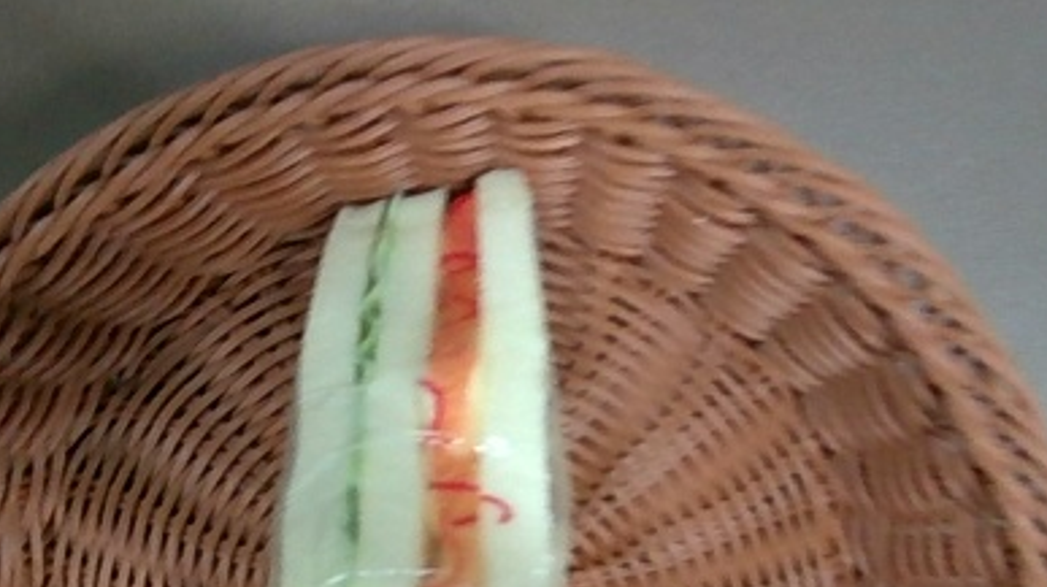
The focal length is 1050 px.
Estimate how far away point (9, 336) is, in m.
0.23
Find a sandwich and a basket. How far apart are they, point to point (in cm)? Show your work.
Sandwich: at (423, 547), depth ≈ 19.1 cm
Basket: at (17, 547), depth ≈ 25.3 cm
Offset across the image ≈ 10.2 cm
Depth offset = 25.3 - 19.1 = 6.2 cm
Distance = √(offset across the image² + depth offset²) = √(10.2² + 6.2²) = 11.9 cm
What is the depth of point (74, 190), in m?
0.21
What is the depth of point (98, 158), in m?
0.21
